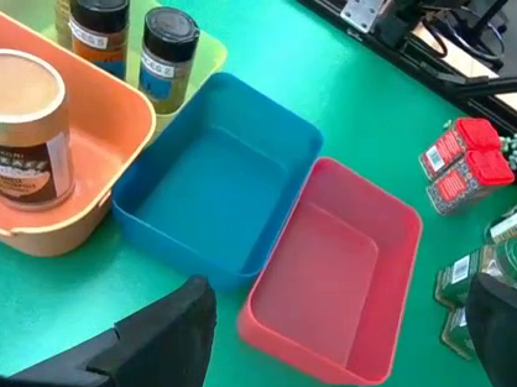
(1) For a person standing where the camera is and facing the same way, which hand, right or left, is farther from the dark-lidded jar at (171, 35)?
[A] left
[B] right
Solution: [B] right
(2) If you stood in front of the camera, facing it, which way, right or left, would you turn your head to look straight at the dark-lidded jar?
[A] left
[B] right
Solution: [B] right
